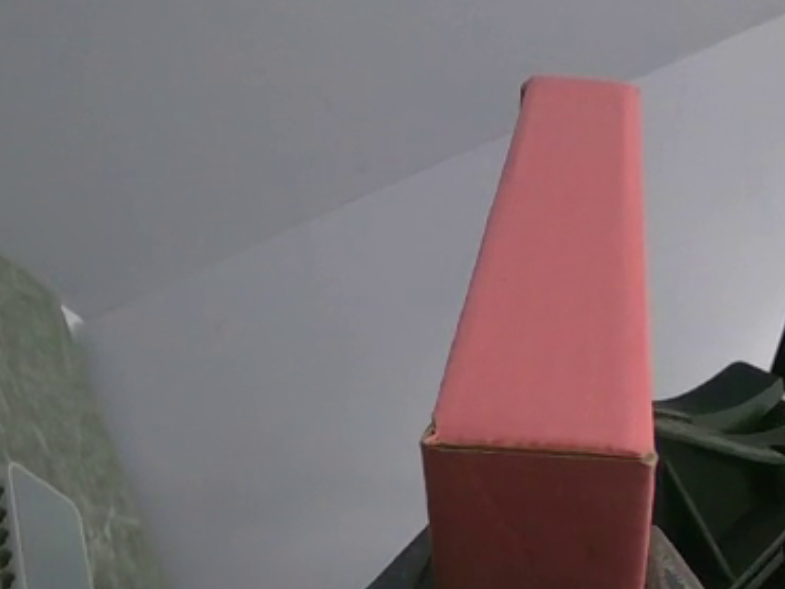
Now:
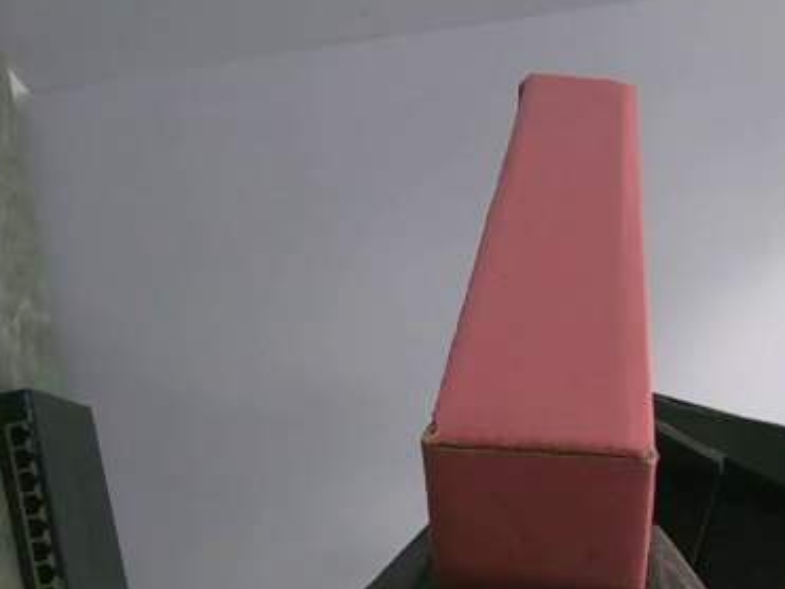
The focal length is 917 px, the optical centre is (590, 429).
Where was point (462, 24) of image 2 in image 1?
[453, 155]
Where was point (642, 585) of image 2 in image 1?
on the gripper
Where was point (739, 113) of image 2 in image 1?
[733, 165]
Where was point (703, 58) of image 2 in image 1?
[686, 124]
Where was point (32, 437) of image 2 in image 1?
out of view
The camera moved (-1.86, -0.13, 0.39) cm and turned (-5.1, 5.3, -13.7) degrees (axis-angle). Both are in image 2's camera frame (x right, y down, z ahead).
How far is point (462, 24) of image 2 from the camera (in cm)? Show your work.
Same point in image 1: (453, 155)
Lens distortion: small
Without the rotation = (453, 155) rotated by (5.1, -5.3, 13.7) degrees = (442, 22)
Parallax in x = 442 - 462 = -20 px
Pixels from centre = 442 - 590 = -148 px
Depth = (focal length * move right - pixels from centre * move ahead) / parallax = (917 * (-1.86) - (-148) * 0.39) / (-20) = (-1705.62 - (-57.72)) / (-20) = -1647.9 / (-20) = 82.4 cm
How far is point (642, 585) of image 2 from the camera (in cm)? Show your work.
Same point in image 1: it moves with the camera, so can't triangulate
Estimated depth ≈ 10.7 cm
